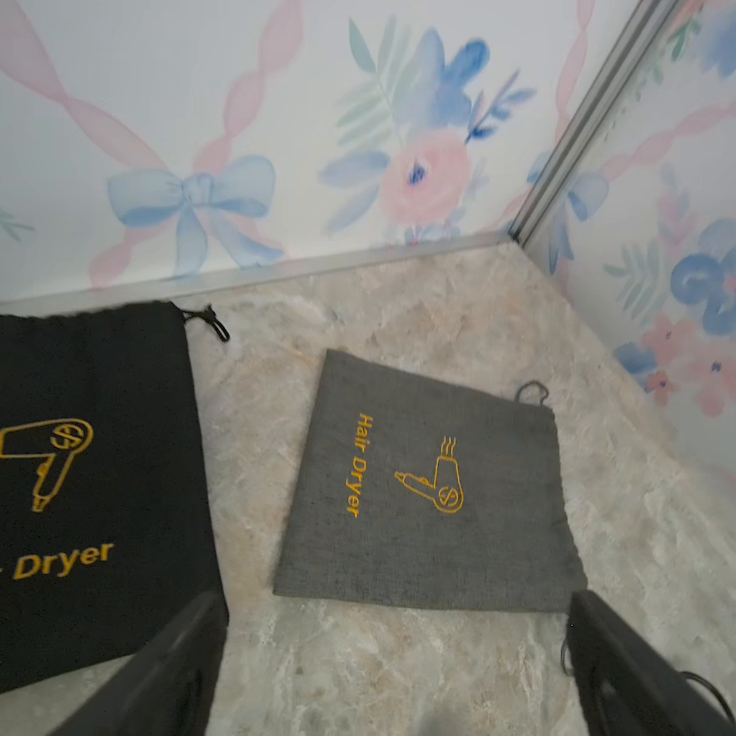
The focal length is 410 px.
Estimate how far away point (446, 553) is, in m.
0.337
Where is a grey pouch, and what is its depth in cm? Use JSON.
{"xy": [428, 504], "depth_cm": 36.3}
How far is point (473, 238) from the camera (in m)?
0.631
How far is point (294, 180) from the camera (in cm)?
42.1
